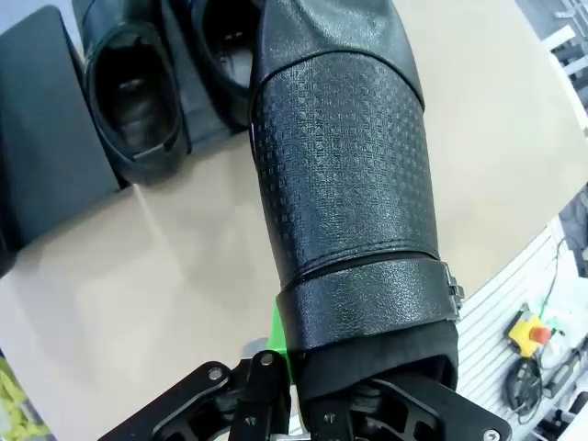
- distant one of the spot at pixel column 295, row 325, the spot at pixel column 105, row 48: The spot at pixel column 105, row 48.
- depth at the spot at pixel column 219, row 184: 15.4 inches.
- sensor-to-spot at pixel column 389, row 351 distance: 3.4 inches.
- farther one between the spot at pixel column 266, row 204 and the spot at pixel column 190, row 118: The spot at pixel column 190, row 118.
- range to the spot at pixel column 75, row 142: 11.2 inches.
